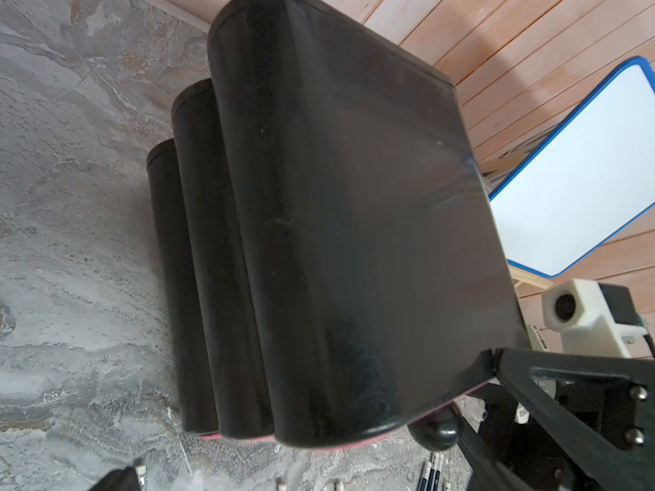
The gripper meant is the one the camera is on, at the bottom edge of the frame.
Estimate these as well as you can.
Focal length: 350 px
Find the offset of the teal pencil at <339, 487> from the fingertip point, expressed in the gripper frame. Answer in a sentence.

Move 33 millimeters to the right, 222 millimeters down and 149 millimeters forward.

